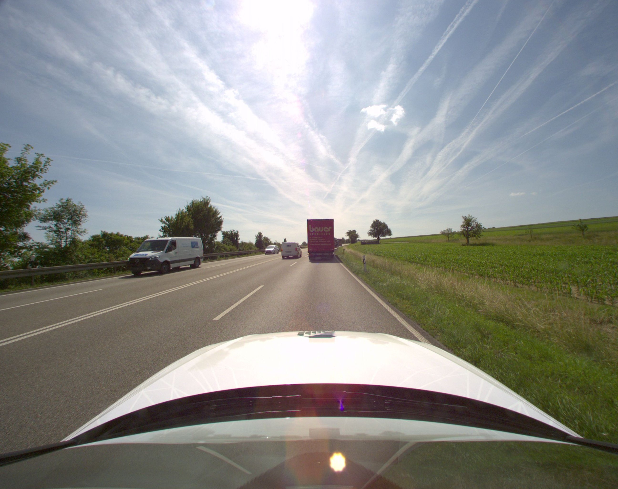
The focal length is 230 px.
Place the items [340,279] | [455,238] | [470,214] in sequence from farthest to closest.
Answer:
[455,238]
[470,214]
[340,279]

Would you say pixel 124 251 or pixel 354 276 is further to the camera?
pixel 124 251

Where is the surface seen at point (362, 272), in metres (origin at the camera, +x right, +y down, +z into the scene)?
(2.52, 1.48, 11.77)

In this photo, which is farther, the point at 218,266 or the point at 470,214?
the point at 470,214

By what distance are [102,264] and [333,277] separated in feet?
43.8

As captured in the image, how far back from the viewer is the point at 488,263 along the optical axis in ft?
60.3

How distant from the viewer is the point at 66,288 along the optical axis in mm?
9885

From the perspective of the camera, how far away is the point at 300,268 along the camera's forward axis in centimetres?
1509

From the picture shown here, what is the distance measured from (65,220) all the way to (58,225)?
0.81 metres

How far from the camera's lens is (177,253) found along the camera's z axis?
15601 mm

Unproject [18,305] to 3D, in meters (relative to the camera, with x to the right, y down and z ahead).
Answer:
(-8.67, 1.80, 6.80)

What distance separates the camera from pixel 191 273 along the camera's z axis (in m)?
13.9

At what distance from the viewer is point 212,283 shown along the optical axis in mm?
9624

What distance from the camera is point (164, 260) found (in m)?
14.6

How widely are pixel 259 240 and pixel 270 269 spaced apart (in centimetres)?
4036

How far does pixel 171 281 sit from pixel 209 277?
1.75 m

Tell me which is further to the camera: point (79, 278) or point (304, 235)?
point (304, 235)

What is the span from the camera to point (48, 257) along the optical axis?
13.5m

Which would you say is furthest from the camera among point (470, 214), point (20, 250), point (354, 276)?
point (470, 214)

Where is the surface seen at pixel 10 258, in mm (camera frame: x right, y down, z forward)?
(-16050, 802, 12261)

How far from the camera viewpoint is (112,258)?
16.7 m

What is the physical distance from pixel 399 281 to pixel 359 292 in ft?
8.02

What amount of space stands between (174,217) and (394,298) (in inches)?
1230
